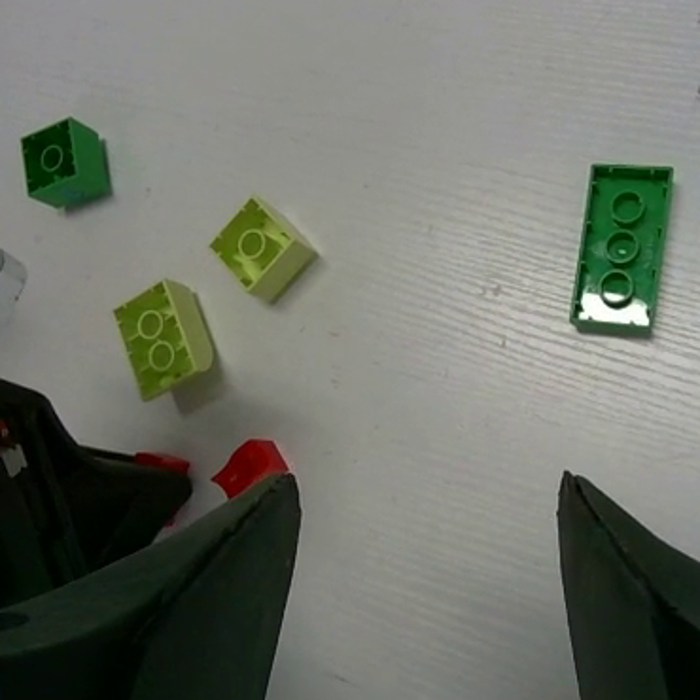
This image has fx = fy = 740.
A lid slides in horizontally and hides the small dark green lego near x=615, y=296 only after hiding the red lego near x=258, y=460. From which side of the image does it enter: left or right? Answer: left
If the aim is to nudge the small dark green lego near x=615, y=296 so it ends up further from the red lego near x=258, y=460, should the gripper contact the small dark green lego near x=615, y=296 on its left or right side from the camera's perspective? Answer: left
